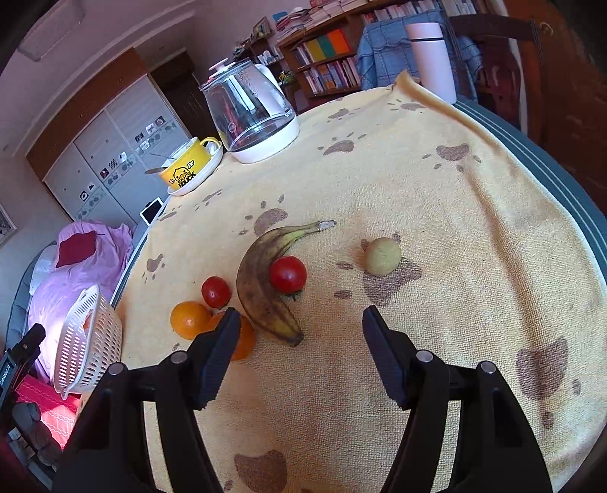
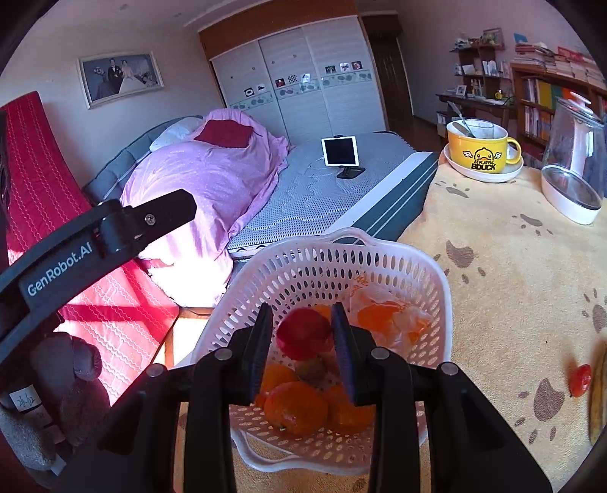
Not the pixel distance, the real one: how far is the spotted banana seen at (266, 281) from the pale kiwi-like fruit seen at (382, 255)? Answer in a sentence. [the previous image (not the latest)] Going straight from the spotted banana seen at (266, 281) to the pale kiwi-like fruit seen at (382, 255) covers 0.090 m.
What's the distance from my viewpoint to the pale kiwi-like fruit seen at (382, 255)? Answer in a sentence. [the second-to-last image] Looking through the camera, the pale kiwi-like fruit seen at (382, 255) is about 0.151 m away.
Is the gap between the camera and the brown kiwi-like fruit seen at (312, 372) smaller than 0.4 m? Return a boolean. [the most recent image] true
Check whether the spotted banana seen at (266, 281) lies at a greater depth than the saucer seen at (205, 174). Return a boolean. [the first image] false
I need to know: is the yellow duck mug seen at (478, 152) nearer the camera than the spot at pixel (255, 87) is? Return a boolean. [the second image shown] true
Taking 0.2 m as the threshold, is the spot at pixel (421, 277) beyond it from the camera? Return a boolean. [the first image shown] false
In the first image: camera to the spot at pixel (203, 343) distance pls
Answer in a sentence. The distance from the camera to the spot at pixel (203, 343) comes out to 0.084 m.
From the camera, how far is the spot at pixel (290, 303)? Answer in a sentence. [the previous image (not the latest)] The picture puts the spot at pixel (290, 303) at a depth of 0.182 m.
